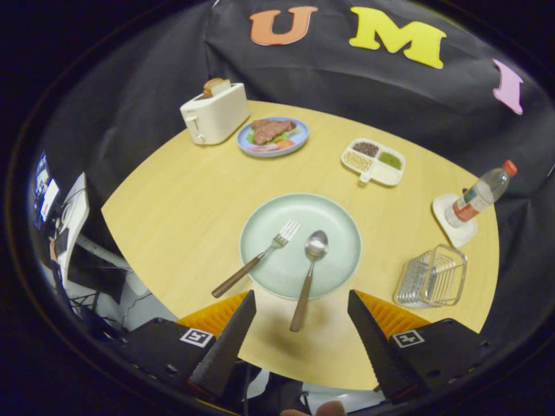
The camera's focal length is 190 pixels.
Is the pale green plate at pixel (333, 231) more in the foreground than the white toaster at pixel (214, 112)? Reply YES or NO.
YES
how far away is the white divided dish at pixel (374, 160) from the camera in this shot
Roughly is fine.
407 mm
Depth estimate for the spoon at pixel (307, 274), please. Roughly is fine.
265 mm
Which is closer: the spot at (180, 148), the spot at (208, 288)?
the spot at (208, 288)
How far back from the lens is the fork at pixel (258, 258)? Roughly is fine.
268 mm
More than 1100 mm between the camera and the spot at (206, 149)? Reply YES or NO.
NO
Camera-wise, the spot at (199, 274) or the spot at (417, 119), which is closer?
the spot at (199, 274)
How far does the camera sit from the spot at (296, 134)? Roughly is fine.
489 mm
